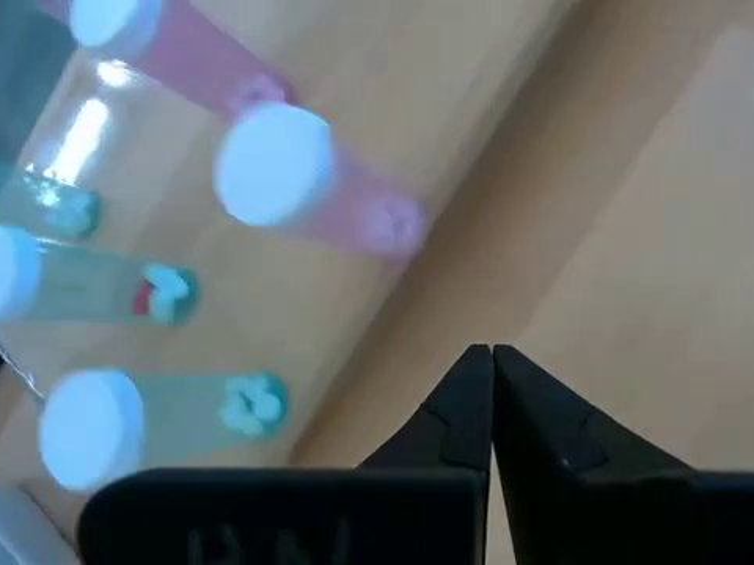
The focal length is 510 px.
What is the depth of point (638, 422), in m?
0.172
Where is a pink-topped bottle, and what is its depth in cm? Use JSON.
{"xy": [297, 187], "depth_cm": 10.3}
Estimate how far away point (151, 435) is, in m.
0.123
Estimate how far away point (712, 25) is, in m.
0.178
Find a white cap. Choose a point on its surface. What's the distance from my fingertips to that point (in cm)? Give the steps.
Where the fingertips would meet: pixel (490, 376), depth ~ 11.0 cm
White cap: pixel (95, 410), depth ~ 11.8 cm
Ahead = object depth - fingertip depth = 11.8 - 11.0 = 0.8 cm
Right of the fingertips ~ -9.2 cm
Down from the fingertips ~ 1.0 cm
Straight-line distance = sqrt(ahead**2 + right**2 + down**2) = sqrt(0.8**2 + (-9.2)**2 + 1.0**2) = 9.3 cm
